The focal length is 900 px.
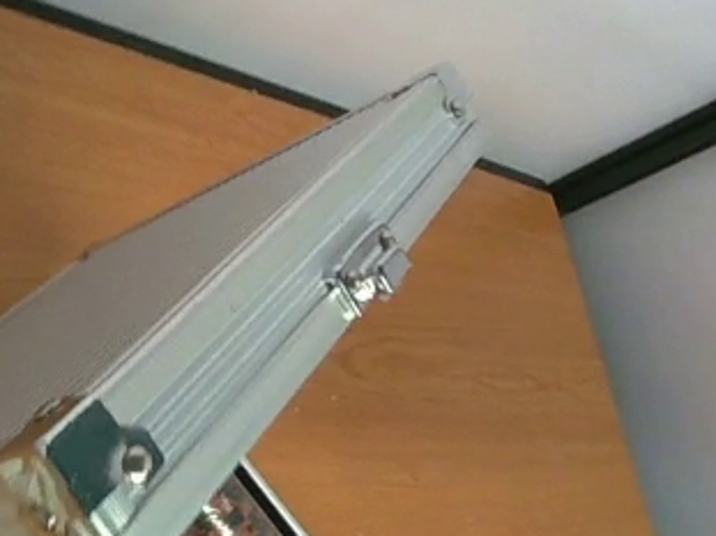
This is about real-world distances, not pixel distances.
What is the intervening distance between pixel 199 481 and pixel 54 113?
36.6 centimetres

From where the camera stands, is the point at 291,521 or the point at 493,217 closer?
the point at 291,521

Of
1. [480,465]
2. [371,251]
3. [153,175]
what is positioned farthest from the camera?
[480,465]

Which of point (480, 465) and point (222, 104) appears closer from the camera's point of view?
point (222, 104)

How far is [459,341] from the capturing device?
0.685 metres

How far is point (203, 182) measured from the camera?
548 millimetres

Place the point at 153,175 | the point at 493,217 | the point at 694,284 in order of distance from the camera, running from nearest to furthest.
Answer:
the point at 153,175 → the point at 493,217 → the point at 694,284

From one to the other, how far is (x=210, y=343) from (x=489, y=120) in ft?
2.098

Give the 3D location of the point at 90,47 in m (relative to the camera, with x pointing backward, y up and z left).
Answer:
(-0.522, 0.132, 0.159)

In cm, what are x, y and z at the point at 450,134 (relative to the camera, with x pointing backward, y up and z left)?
(-28.3, 4.1, -2.8)

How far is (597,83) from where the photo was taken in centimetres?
76.3

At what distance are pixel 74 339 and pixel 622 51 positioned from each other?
0.608m

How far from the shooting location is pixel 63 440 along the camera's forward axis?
146 millimetres

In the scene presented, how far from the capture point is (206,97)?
0.581m

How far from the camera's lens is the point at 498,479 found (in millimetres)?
651

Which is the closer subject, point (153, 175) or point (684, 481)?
point (153, 175)

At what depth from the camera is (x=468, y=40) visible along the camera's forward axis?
0.660 metres

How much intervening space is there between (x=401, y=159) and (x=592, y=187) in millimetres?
697

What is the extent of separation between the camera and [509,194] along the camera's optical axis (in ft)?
2.739

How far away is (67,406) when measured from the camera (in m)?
0.155

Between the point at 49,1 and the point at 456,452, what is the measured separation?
39.6 centimetres

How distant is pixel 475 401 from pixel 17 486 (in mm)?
541

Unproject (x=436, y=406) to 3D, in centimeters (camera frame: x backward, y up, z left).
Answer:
(-63.3, -9.5, -5.3)
